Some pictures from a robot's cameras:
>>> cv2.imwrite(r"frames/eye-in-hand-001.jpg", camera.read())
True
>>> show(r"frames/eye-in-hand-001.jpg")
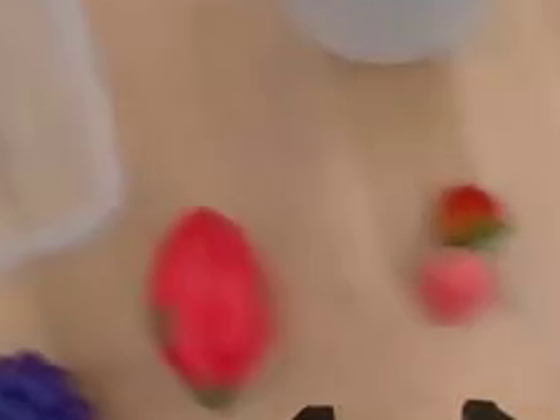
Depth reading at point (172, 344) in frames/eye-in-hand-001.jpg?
11.6 in.
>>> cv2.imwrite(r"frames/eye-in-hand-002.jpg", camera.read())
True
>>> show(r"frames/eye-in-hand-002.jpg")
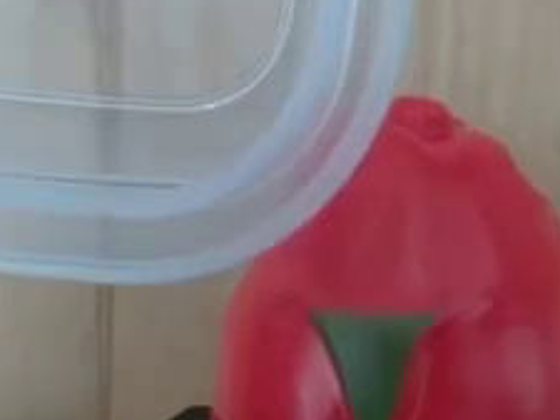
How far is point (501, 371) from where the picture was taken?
3.2 in.
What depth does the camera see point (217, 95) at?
5.0 in.
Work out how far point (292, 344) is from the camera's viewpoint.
3.4 in.
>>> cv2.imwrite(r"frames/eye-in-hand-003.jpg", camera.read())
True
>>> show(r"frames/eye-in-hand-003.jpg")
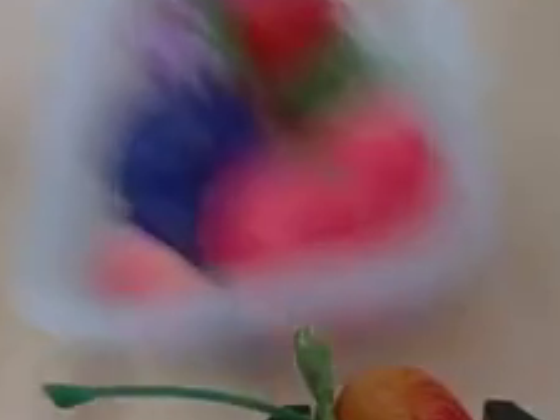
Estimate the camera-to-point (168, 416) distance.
8.7 in.
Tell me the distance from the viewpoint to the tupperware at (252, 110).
8.9 in.
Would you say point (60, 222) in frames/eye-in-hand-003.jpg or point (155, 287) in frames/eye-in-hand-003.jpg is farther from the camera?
Point (60, 222) in frames/eye-in-hand-003.jpg.
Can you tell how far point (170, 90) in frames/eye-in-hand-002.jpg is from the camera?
5.1 in.
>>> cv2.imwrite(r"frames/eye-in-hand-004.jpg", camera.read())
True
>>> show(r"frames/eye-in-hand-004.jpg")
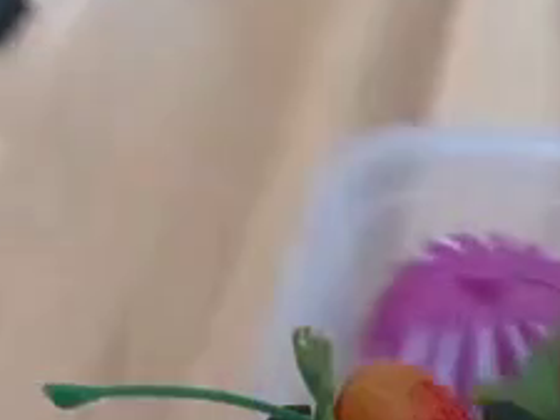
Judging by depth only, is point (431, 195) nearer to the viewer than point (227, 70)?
Yes.
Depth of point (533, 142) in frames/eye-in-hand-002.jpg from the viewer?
4.7 in.
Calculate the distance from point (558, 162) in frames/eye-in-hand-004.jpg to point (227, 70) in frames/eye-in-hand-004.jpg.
5.5 in.
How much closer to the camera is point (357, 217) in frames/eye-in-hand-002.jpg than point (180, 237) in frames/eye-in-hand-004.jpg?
6.3 in.
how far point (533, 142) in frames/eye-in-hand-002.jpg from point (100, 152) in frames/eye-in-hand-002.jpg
2.6 in.
